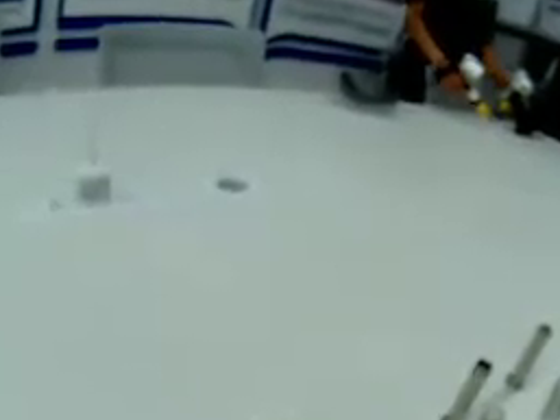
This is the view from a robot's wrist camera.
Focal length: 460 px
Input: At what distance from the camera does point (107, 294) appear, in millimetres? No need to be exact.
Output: 340
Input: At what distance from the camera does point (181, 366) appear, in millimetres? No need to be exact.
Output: 286
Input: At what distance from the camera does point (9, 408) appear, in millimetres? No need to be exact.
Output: 227
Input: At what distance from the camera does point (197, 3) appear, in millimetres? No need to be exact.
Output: 2057
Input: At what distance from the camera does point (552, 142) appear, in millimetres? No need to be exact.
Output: 1559
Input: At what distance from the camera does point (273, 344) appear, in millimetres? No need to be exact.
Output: 319
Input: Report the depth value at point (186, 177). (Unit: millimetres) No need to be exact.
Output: 568
